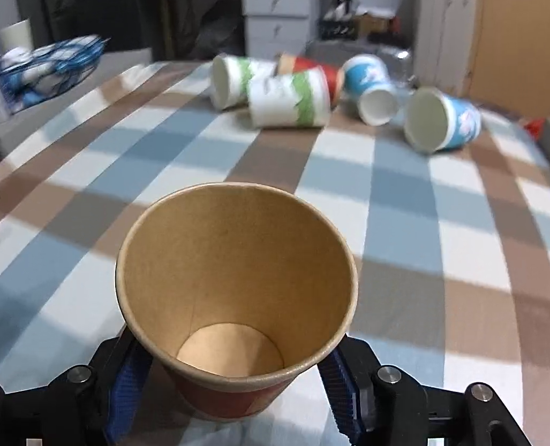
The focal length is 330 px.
Prompt: Quick one: depth of the red cup at column 235, row 307? I need it in mm. Digits only.
Response: 147

Prompt: closer to camera: the spot at pixel column 98, row 428 or the spot at pixel column 185, row 174?
Response: spot at pixel column 98, row 428

Prompt: Who's closer to the camera, the spot at pixel column 149, row 43 or the spot at pixel column 327, row 38?
Response: spot at pixel column 327, row 38

Prompt: which is nearer, the spot at pixel column 209, row 107 or the spot at pixel column 10, row 223
Response: spot at pixel column 10, row 223

